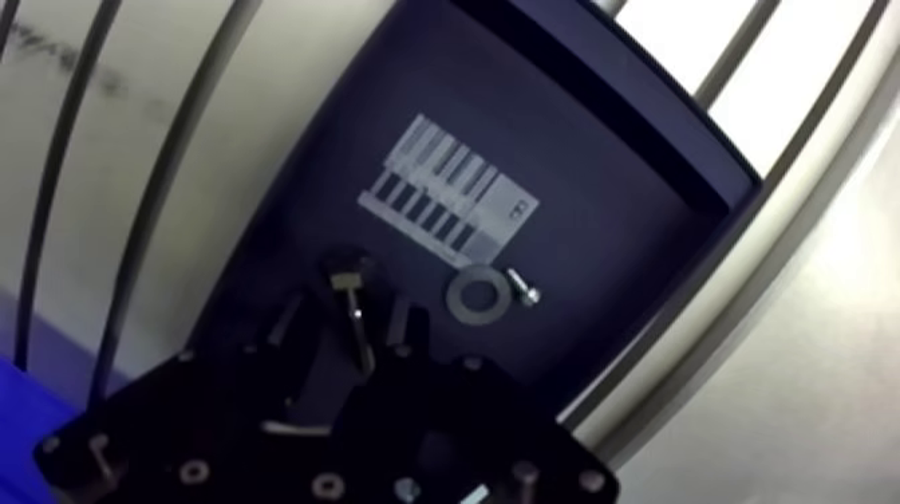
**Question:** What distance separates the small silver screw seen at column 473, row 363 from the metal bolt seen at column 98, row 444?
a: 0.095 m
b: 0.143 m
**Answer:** a

